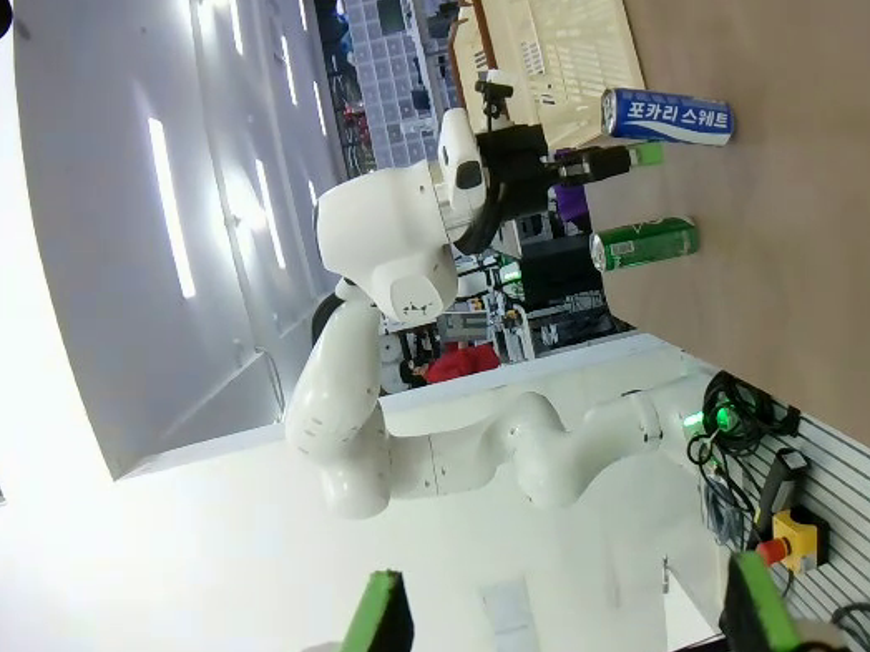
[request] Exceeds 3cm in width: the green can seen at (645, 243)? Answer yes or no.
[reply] yes
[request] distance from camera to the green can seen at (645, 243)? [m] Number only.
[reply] 0.712
